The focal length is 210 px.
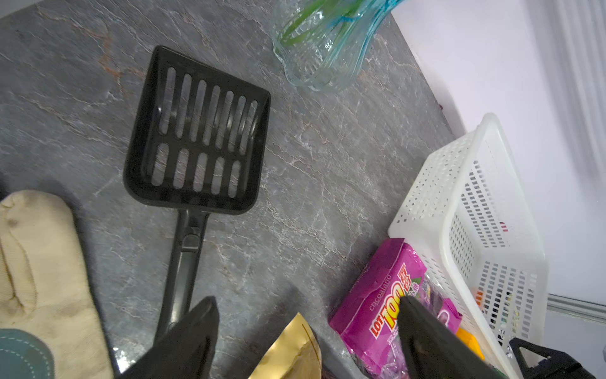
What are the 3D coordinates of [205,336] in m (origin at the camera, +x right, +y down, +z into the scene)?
(-0.043, 0.060, 0.091)

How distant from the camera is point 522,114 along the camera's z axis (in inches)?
15.74

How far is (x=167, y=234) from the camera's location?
0.605 ft

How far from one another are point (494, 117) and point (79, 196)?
521 millimetres

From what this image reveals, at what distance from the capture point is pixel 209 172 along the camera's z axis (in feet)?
0.670

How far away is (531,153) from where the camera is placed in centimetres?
43.7

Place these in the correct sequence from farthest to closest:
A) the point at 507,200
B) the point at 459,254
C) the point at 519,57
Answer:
1. the point at 459,254
2. the point at 507,200
3. the point at 519,57

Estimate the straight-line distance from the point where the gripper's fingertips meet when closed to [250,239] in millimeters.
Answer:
140

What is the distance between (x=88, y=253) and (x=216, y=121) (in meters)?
0.137

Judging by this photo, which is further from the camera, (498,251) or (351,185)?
(498,251)

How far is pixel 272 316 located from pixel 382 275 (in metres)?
0.132

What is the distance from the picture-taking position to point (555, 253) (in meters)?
0.569

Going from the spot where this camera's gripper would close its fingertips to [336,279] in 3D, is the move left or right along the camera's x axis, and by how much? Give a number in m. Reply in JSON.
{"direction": "right", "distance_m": 0.040}

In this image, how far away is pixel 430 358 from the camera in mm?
70

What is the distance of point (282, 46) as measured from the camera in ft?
0.771

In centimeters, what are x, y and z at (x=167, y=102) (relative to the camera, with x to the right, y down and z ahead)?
(-11.6, -6.6, 18.0)

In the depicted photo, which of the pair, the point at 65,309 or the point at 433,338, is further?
the point at 65,309

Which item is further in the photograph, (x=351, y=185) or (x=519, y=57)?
(x=519, y=57)

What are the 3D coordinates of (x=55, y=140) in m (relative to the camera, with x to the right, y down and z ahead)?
(-0.181, -0.031, 0.154)

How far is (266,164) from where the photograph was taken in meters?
0.239

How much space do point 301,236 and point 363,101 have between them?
216 millimetres

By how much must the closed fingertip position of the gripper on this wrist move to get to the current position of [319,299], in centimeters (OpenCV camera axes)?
(1.7, 7.8, 16.5)

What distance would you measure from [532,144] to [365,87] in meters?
0.377

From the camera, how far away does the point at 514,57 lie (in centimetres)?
35.2

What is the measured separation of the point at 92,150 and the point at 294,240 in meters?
0.193

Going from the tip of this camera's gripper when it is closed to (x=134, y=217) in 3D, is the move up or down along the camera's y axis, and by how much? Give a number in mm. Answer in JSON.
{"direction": "up", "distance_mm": 27}

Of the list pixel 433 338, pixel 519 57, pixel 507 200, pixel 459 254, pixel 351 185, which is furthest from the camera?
pixel 459 254
